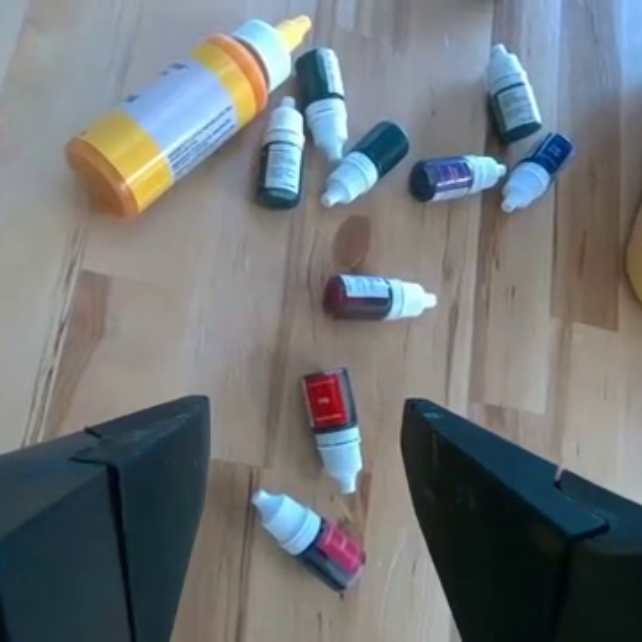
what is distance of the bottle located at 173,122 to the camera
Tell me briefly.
21 centimetres from the camera.

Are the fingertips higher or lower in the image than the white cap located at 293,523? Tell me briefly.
The fingertips are higher in the image.

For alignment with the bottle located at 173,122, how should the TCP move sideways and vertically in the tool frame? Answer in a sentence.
4 centimetres to the left and 5 centimetres up should do it.

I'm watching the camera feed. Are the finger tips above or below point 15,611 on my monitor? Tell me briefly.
The finger tips appear above point 15,611 in the picture.

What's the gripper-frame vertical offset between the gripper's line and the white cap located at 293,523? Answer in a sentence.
It's 9 centimetres down.

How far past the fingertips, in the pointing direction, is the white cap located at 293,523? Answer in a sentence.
The white cap located at 293,523 is 8 centimetres ahead.

